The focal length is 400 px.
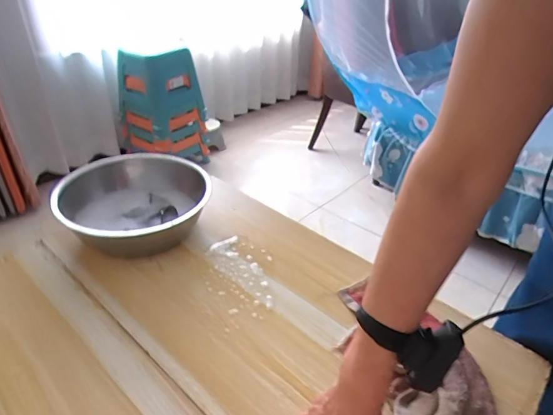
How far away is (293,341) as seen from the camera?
594 millimetres

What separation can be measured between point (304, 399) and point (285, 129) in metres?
2.132

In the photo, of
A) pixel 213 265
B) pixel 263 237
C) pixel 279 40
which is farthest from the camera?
pixel 279 40

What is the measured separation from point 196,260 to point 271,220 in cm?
19.9

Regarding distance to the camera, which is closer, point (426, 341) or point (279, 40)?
point (426, 341)

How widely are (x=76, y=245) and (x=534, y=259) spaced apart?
0.761 m

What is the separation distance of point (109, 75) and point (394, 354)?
8.105 ft

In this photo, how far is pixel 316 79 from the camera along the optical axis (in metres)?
2.697

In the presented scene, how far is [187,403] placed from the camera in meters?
0.509

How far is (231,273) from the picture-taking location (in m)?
0.702

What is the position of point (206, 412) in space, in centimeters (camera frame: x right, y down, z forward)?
(-8.7, 25.6, 50.1)

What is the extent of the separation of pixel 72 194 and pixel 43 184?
1295mm

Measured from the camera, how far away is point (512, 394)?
539mm

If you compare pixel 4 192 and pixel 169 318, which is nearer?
pixel 169 318

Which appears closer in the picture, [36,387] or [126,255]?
[36,387]

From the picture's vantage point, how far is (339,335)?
600 millimetres

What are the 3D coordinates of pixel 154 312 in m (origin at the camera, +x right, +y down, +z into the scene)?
(-0.190, 0.163, 0.626)

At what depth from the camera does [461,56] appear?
293 mm

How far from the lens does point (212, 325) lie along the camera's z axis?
0.610m

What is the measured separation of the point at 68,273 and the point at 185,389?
32.0cm

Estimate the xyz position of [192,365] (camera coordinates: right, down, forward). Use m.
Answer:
(-0.116, 0.220, 0.556)

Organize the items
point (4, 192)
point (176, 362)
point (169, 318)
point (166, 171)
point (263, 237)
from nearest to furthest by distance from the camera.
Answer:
point (176, 362)
point (169, 318)
point (263, 237)
point (166, 171)
point (4, 192)

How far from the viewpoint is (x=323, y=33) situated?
1.773 meters
